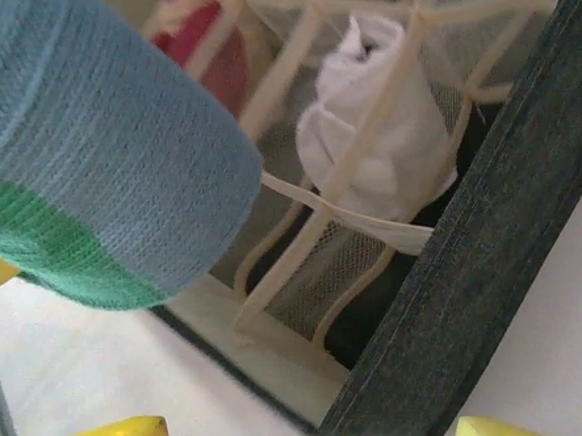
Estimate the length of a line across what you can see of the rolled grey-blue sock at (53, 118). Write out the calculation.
Actual size ≈ 5.1 cm
Edges: (0, 257), (98, 2)
Apparent size = sqrt((98 - 0)^2 + (257 - 2)^2) = 273 px
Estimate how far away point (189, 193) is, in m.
0.103
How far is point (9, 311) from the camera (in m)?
0.506
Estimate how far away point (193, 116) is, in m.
0.101
